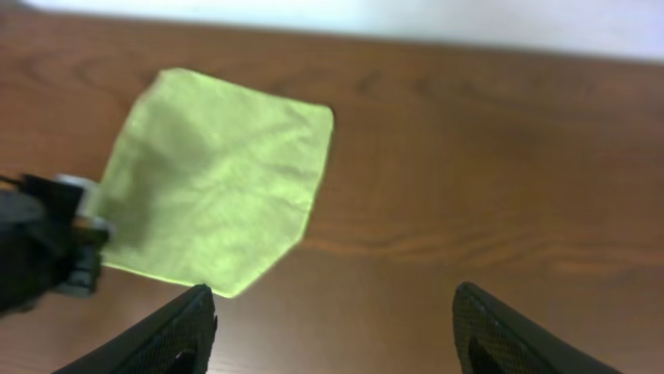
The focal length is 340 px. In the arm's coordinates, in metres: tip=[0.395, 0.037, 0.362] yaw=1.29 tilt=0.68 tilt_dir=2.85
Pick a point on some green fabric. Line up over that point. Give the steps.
Green fabric: at (203, 193)
Spot straight below the gripper: (326, 279)
Gap right in the image ~ -0.177 m
Gap up in the image ~ 0.116 m
Image right, in the arm's axes = (cos(yaw), sin(yaw)) = (cos(1.29), sin(1.29)) = (0.277, 0.961)
Image up, in the arm's axes = (-sin(yaw), cos(yaw)) = (-0.961, 0.277)
Move = gap right * image right + gap up * image up = -0.177 * (0.277, 0.961) + 0.116 * (-0.961, 0.277) = (-0.161, -0.138) m
Goal = tip + move = (0.395, 0.037) + (-0.161, -0.138) = (0.234, -0.101) m
Distance to move = sqrt((-0.161)**2 + (-0.138)**2) = 0.212 m
Lined up before moving (within 0.02 m)? 0.212 >= 0.02, so no
